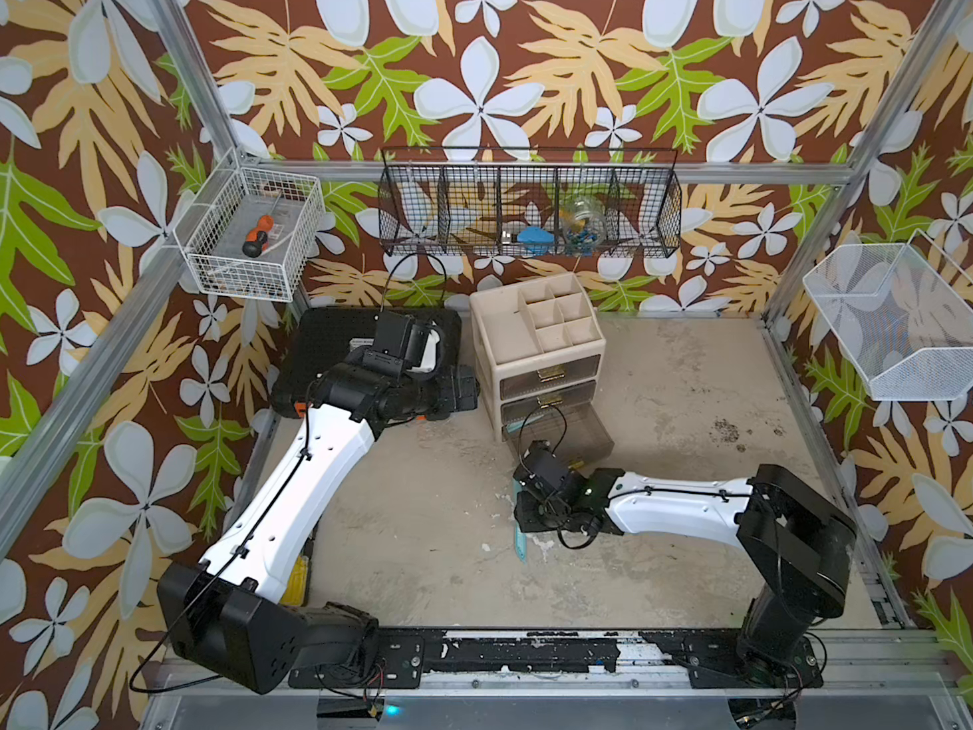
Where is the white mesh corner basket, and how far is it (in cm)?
(914, 323), 82.4 cm
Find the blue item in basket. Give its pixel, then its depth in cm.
(535, 238), 96.9 cm
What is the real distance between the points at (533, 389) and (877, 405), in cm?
64.5
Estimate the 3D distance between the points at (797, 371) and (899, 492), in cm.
39.4
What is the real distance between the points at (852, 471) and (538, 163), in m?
0.877
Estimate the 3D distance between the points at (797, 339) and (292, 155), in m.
1.186
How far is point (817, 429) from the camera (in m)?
1.085
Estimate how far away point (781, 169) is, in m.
0.964
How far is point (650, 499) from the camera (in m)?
0.578
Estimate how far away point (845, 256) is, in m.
1.011
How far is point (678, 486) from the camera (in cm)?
56.6
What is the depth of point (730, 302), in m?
1.255
